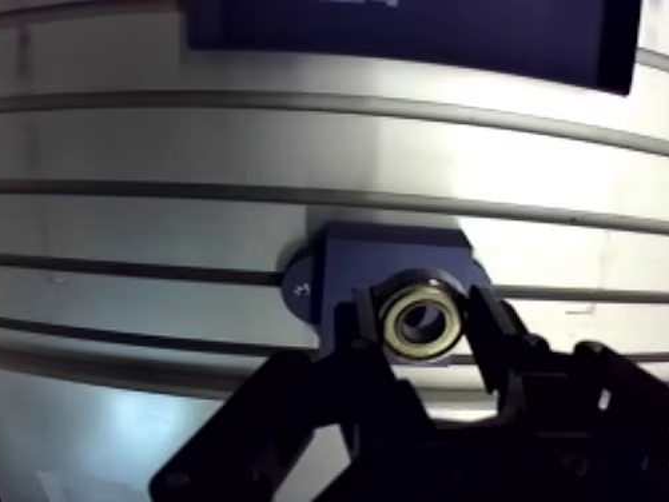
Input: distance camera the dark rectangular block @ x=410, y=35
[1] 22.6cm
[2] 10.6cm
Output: 1
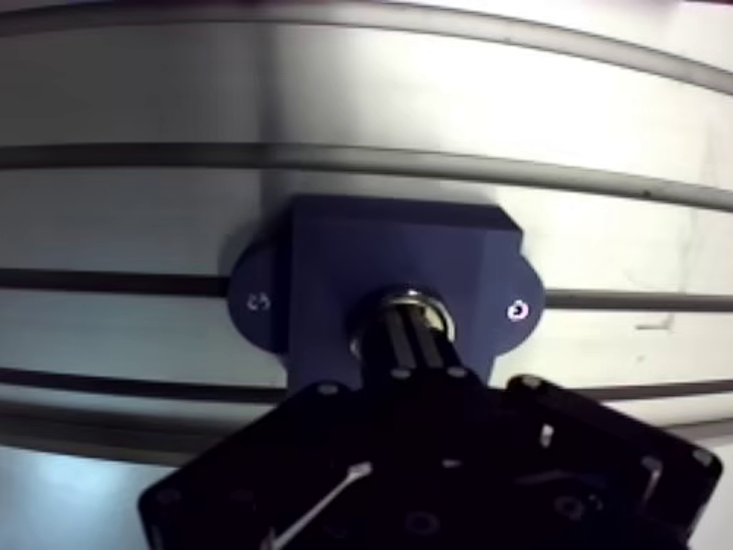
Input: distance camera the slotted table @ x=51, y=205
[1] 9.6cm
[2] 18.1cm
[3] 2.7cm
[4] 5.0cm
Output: 2
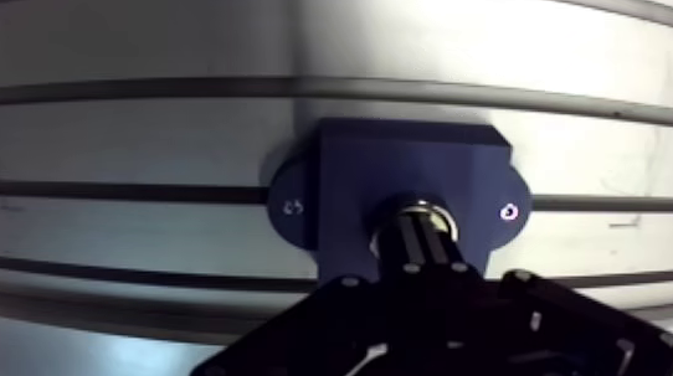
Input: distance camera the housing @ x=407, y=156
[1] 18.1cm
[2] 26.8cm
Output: 1
